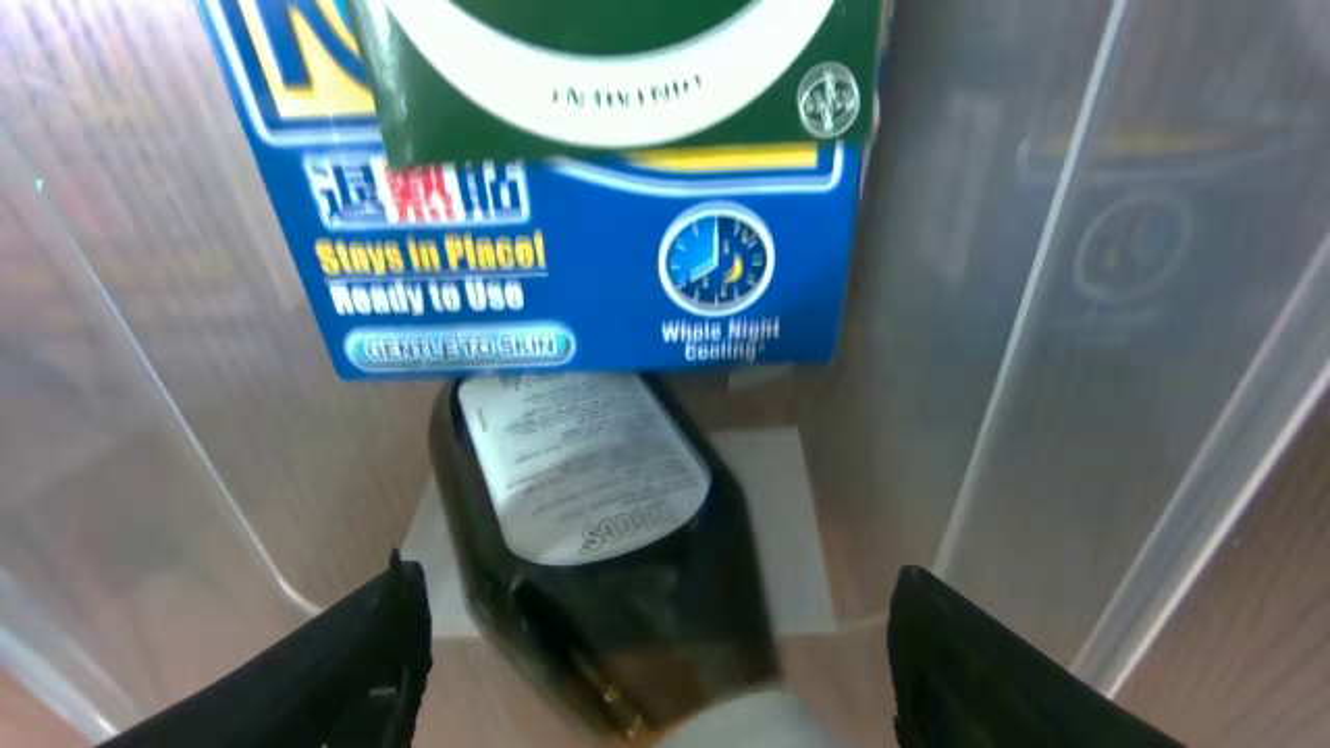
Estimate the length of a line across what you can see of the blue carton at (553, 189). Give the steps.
Actual size ~ 10.2 cm
Opposite edges: (269, 189), (859, 189)
Apparent size = 859 - 269 = 590 px
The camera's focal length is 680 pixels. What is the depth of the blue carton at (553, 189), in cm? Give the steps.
Distance = focal length * actual size / apparent size = 680 * 10.2 / 590 = 11.8 cm
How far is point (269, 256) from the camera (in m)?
0.159
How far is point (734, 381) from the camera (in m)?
0.177
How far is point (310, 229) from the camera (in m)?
0.120
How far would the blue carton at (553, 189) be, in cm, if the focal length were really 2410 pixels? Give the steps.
Distance = focal length * actual size / apparent size = 2410 * 10.2 / 590 = 41.7 cm
